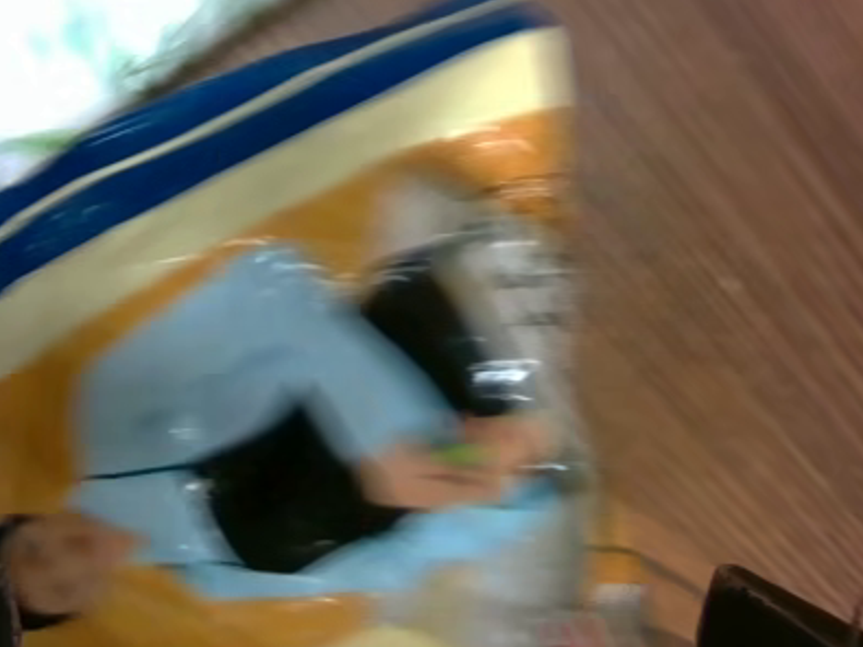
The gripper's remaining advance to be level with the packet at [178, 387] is 6mm.
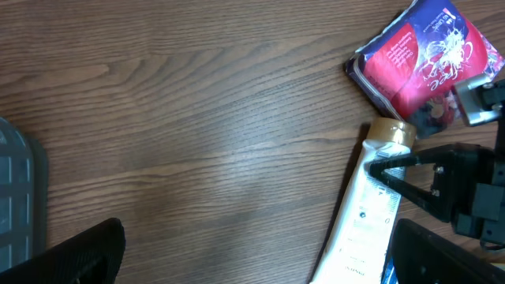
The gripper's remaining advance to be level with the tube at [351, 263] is 123mm.
